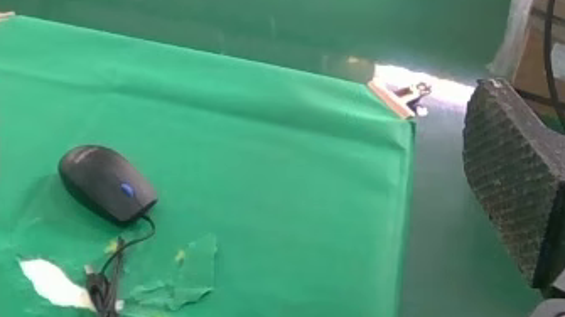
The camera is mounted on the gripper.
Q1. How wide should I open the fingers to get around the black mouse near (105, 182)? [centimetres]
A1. around 5.9 cm

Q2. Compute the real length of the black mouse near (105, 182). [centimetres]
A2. around 9.8 cm

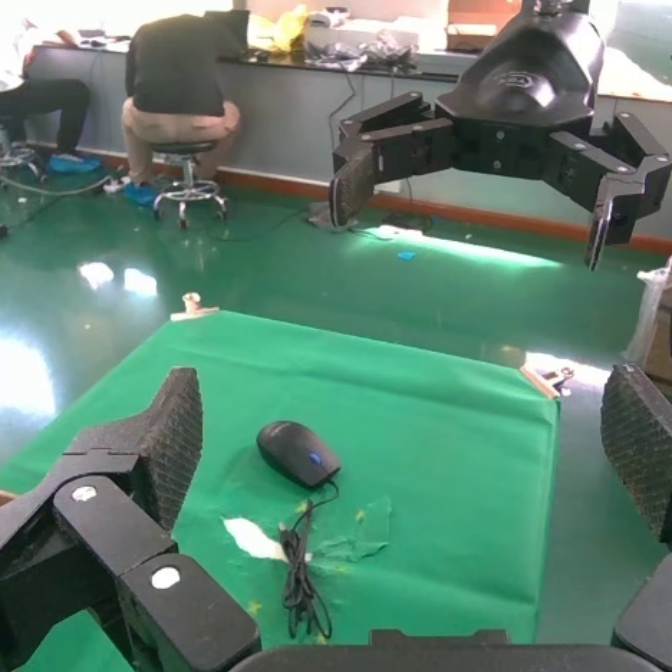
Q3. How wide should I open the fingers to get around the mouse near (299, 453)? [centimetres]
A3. around 5.8 cm

